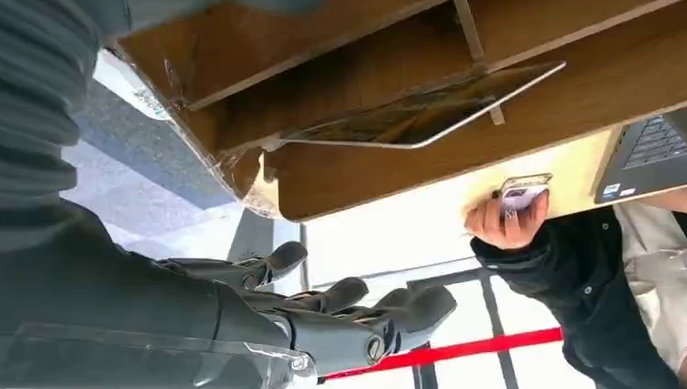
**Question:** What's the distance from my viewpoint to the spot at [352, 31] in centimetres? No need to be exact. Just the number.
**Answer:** 12

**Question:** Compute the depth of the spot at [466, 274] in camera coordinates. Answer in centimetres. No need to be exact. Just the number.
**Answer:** 341

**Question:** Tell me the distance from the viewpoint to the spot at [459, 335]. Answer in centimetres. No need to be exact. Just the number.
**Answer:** 321

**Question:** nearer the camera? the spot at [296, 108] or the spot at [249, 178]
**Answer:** spot at [296, 108]

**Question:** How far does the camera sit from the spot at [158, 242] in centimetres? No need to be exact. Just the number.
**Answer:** 232

